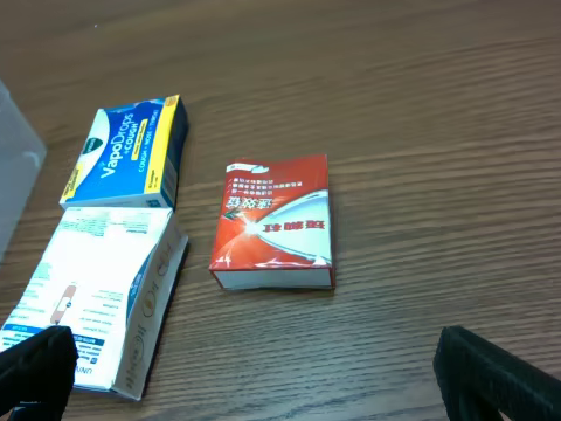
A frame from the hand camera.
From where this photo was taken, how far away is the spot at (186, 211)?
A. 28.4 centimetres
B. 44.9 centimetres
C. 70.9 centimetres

A.

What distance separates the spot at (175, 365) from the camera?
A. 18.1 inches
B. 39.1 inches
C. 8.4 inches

C.

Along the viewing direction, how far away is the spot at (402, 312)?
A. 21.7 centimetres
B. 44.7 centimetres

A.

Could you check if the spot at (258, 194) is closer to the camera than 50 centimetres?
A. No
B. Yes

B.

